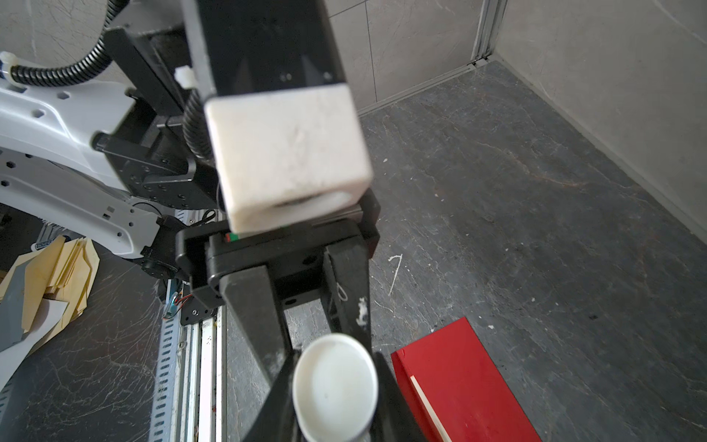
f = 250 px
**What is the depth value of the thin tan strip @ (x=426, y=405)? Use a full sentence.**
The distance from the camera to the thin tan strip @ (x=426, y=405) is 32.2 centimeters.

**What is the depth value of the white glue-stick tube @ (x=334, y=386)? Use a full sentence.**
The distance from the camera to the white glue-stick tube @ (x=334, y=386) is 6.7 centimeters.

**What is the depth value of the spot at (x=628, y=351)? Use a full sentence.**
The distance from the camera to the spot at (x=628, y=351) is 29.8 centimeters.

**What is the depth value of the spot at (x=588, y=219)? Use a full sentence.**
The distance from the camera to the spot at (x=588, y=219) is 37.6 centimeters.

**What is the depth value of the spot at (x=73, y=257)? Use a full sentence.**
The distance from the camera to the spot at (x=73, y=257) is 60.8 centimeters.

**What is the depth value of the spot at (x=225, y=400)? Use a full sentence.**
The distance from the camera to the spot at (x=225, y=400) is 38.8 centimeters.

